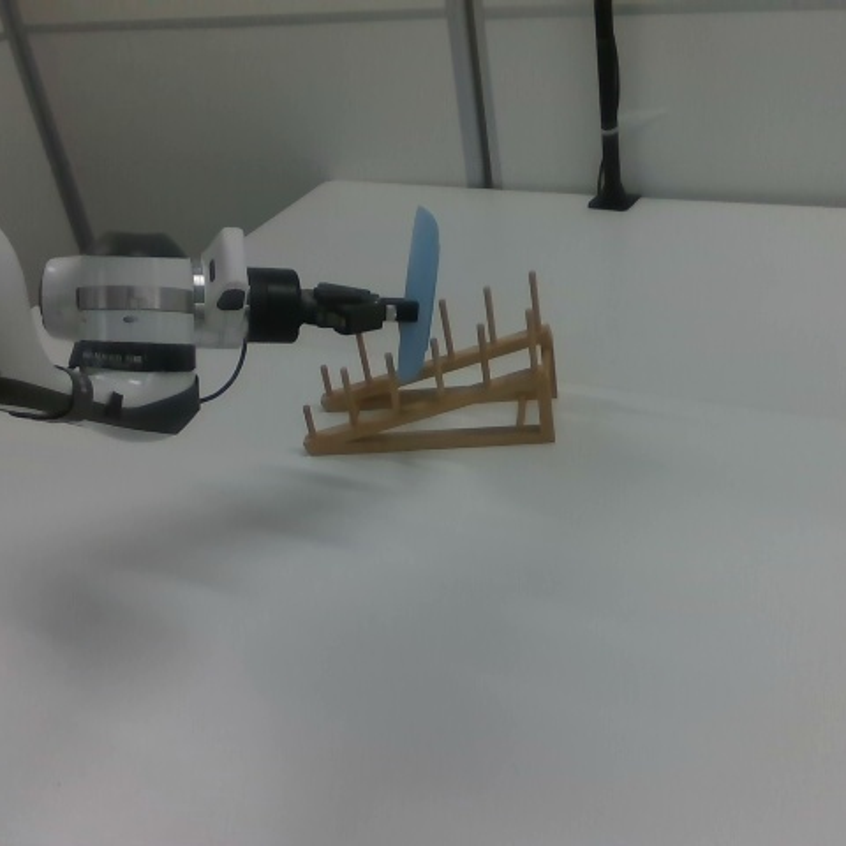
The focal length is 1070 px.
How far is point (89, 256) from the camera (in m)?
0.910
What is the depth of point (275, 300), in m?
1.036
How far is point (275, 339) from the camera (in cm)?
106.0
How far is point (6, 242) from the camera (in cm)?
73.4
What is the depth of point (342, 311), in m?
1.033
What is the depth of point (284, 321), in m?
1.044
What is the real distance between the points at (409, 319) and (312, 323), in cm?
11.1
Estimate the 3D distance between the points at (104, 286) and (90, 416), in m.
0.120
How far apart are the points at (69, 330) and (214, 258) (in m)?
0.148
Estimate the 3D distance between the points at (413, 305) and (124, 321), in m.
0.315
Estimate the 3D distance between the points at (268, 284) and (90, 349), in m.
0.196
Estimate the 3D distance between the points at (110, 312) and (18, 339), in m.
0.151
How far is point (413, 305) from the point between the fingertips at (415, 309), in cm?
1.5
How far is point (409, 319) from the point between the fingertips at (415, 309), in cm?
1.5
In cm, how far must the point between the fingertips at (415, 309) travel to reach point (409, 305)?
1.7
